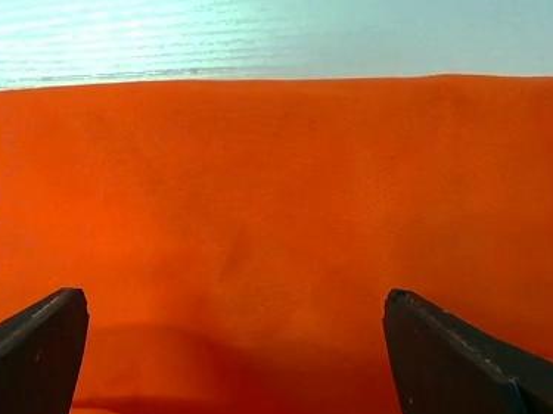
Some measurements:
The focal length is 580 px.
From the end effector fingertips to the orange cloth near x=235, y=224 it is 41 mm.
